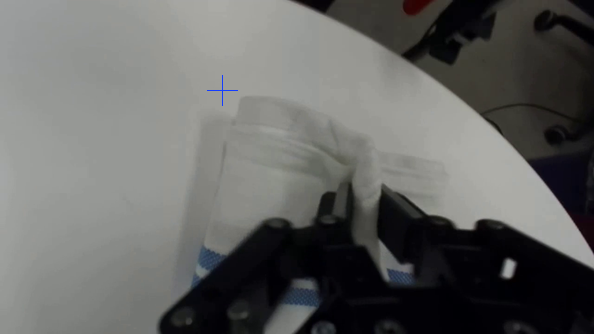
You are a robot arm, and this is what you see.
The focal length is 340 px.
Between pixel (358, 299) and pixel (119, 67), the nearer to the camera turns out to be pixel (358, 299).
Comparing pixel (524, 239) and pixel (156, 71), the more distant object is pixel (156, 71).
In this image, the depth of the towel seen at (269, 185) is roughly 19.2 centimetres.
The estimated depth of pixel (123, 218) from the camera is 18.8 centimetres.
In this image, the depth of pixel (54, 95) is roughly 18.2 centimetres.
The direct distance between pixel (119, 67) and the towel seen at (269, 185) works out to 10.7 centimetres.
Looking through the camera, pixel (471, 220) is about 25.1 centimetres away.
